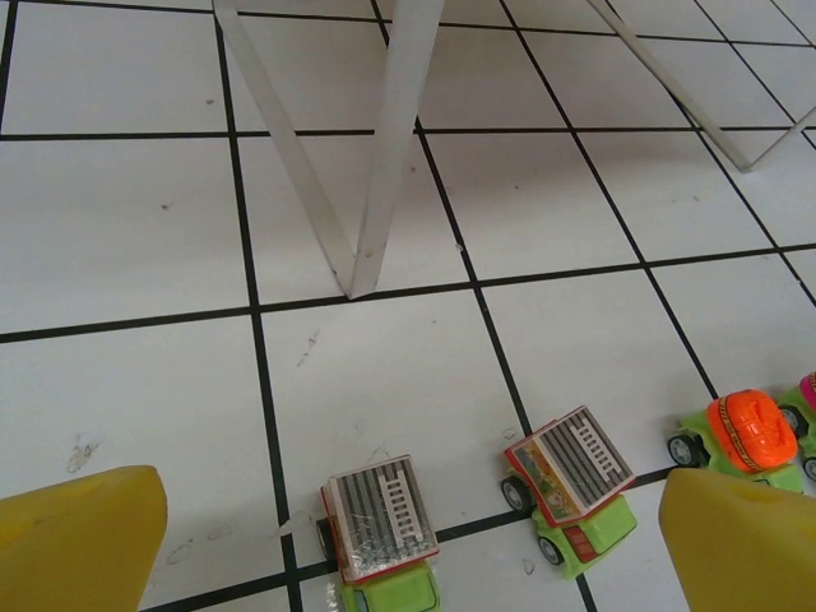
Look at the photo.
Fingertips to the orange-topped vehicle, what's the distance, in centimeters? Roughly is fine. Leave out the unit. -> 16
